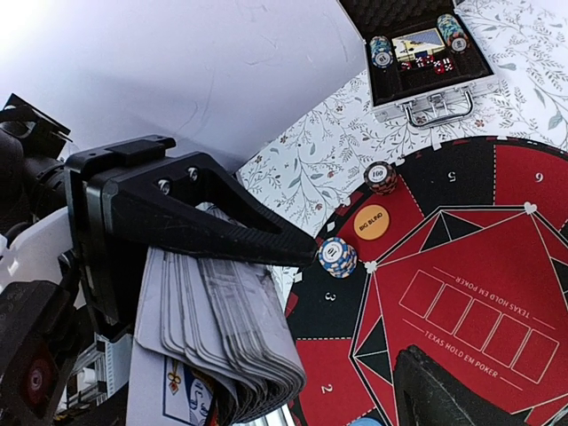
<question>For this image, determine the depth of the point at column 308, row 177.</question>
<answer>about 49.1 centimeters</answer>
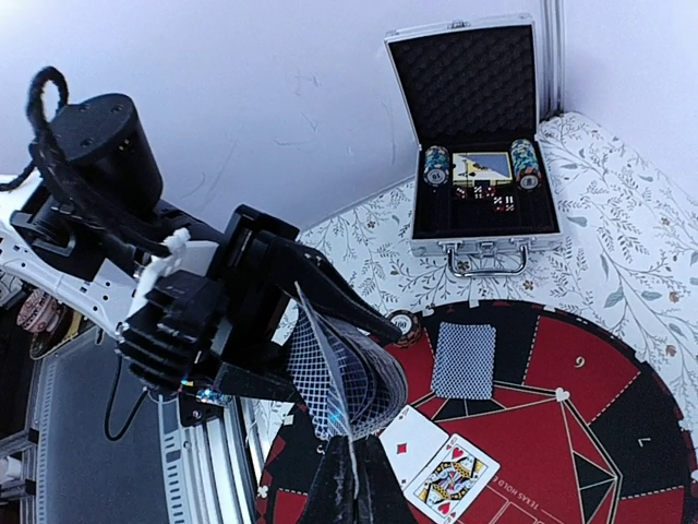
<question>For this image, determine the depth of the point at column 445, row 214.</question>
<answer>about 51.3 centimeters</answer>
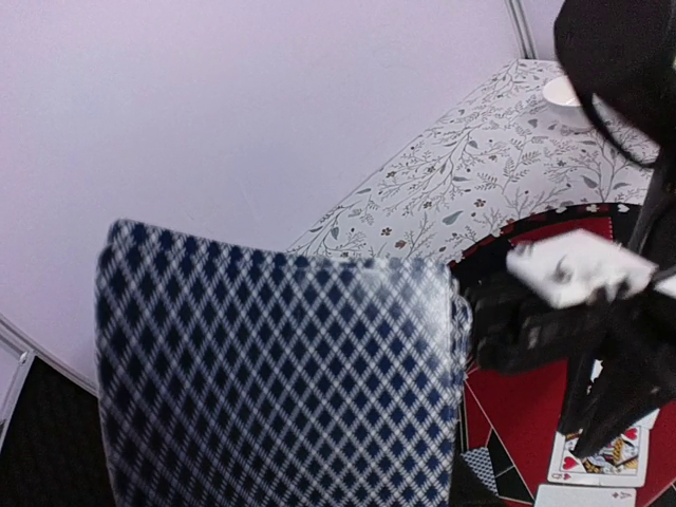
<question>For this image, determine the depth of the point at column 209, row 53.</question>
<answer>about 43.6 centimeters</answer>
